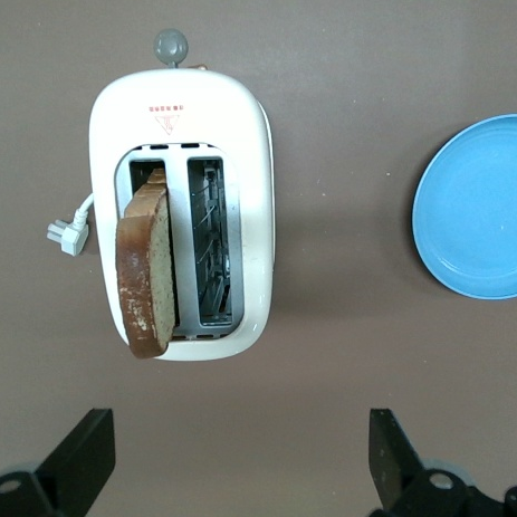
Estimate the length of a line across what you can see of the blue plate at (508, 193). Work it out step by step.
True span ≈ 19.9 cm
Opposite edges: (505, 115), (505, 297)
Span in pixels = 297 - 115 = 182 px
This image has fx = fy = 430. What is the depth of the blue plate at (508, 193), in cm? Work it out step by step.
Depth = focal length · true span / span in pixels = 430 · 19.9 / 182 = 47.0 cm
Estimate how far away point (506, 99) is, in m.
0.451
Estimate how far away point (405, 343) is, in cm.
52.2
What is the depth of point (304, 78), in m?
0.445
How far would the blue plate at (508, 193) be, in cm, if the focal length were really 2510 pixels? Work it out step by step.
Depth = focal length · true span / span in pixels = 2510 · 19.9 / 182 = 274.4 cm
